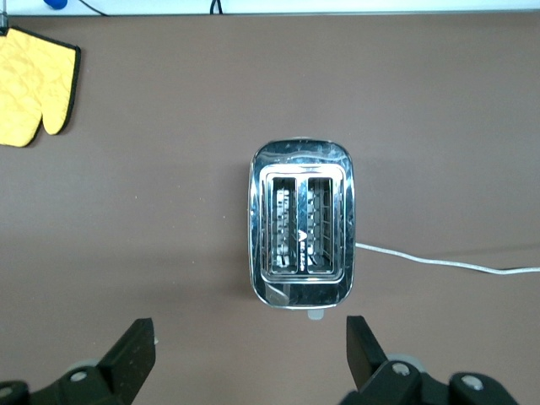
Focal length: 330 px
- pixel (442, 155) distance from viewpoint: 25.4 inches
- the toaster located at (302, 224) distance from viewpoint: 18.6 inches
- pixel (311, 255) distance from viewpoint: 22.3 inches
- pixel (272, 249) distance from viewpoint: 19.0 inches
- pixel (128, 126) distance from viewpoint: 25.8 inches
- pixel (186, 338) distance from viewpoint: 25.8 inches
- distance camera to pixel (487, 66): 25.4 inches
